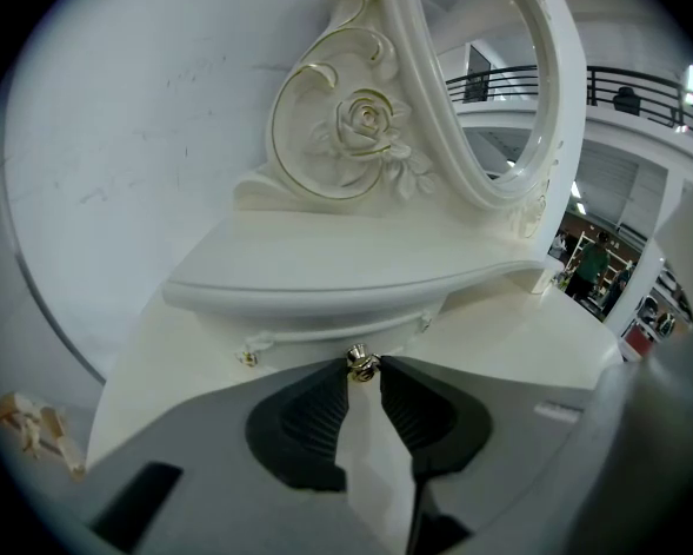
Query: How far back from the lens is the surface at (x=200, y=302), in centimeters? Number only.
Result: 6.4
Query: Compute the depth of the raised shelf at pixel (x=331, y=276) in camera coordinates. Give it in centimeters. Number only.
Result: 8.5
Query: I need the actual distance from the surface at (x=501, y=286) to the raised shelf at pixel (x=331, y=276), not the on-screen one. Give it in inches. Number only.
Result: 16.6
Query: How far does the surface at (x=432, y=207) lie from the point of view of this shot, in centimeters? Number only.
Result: 22.3
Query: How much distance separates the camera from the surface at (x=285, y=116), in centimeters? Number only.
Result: 11.9
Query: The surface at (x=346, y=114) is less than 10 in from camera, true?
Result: yes
